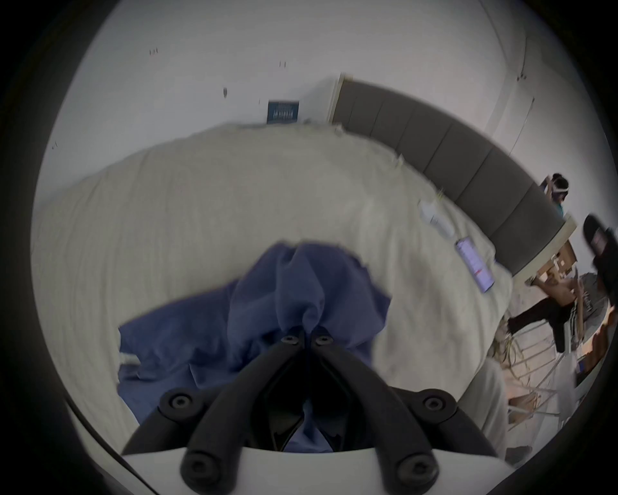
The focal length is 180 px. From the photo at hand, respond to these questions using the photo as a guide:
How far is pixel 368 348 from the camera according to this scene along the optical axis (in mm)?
220

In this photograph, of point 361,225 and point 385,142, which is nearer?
point 361,225

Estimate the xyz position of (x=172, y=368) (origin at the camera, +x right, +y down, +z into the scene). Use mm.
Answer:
(-157, 137, 138)

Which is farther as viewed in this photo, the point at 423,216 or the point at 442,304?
the point at 423,216

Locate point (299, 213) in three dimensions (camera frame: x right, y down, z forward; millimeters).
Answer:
(-20, -66, 346)

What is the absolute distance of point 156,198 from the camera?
0.309 meters

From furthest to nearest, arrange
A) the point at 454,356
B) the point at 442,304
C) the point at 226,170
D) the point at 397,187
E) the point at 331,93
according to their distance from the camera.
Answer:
1. the point at 331,93
2. the point at 397,187
3. the point at 226,170
4. the point at 442,304
5. the point at 454,356

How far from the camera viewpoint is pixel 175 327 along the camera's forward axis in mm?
169

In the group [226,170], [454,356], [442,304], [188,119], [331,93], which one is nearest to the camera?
[454,356]

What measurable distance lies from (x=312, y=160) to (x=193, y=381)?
1.790ft

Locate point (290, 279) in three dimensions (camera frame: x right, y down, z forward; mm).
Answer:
(-14, 23, 135)

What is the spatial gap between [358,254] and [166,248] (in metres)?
0.332

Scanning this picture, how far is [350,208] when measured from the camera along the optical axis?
37.8 cm

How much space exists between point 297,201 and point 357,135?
1.919 feet

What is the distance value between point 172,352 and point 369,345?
254 mm

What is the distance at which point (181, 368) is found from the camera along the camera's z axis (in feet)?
0.463

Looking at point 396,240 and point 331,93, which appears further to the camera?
point 331,93

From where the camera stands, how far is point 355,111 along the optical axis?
69.1cm

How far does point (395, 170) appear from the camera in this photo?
54.8 cm

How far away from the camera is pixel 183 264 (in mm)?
236

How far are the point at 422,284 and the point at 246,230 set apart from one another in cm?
33.5

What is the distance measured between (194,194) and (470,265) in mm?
687

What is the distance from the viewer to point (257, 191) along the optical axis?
365mm
